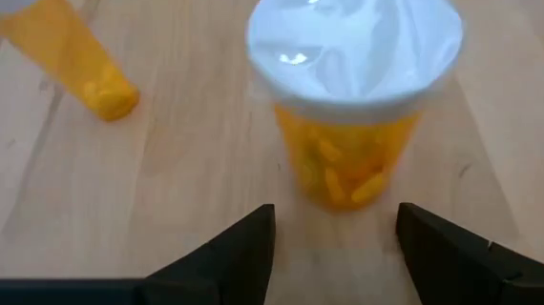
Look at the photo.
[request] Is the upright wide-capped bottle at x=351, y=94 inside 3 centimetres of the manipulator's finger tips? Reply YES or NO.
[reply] NO
